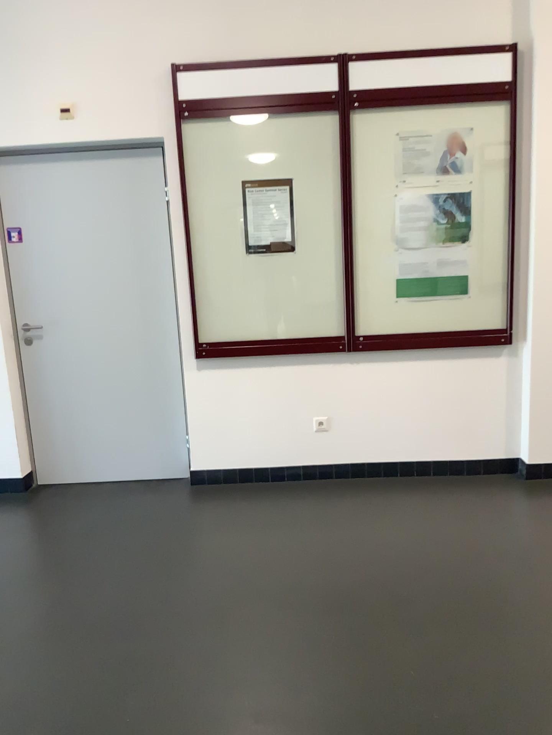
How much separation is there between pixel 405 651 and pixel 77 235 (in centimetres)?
282

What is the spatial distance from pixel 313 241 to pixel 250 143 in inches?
25.0

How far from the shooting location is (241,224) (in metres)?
3.46

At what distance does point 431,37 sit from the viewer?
3.27m

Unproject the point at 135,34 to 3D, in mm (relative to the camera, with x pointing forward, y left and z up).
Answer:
(3307, 765, 1784)

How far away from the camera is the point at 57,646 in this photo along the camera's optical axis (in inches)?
89.2

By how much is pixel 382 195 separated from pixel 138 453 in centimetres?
214

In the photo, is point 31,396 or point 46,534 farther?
point 31,396

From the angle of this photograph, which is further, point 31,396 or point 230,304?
point 31,396

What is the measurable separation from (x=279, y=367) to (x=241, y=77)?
1.61 m

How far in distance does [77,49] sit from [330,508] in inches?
112

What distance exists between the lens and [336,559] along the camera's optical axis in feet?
9.14

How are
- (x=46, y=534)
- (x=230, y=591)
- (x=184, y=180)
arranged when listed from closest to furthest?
(x=230, y=591) < (x=46, y=534) < (x=184, y=180)

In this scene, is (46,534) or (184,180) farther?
(184,180)

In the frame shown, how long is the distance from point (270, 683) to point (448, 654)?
0.62m

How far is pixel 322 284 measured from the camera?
353cm

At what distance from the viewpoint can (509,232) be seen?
3432 millimetres

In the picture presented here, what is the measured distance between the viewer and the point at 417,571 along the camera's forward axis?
2.65m

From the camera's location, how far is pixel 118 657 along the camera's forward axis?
7.16ft

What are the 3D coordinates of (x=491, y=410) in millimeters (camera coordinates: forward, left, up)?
(3658, -1277, -270)

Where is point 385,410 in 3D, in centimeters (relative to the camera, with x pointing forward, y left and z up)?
(367, -65, -27)

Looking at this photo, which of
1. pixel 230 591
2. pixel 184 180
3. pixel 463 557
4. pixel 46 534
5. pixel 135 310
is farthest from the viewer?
pixel 135 310

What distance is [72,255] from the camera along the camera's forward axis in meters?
3.65
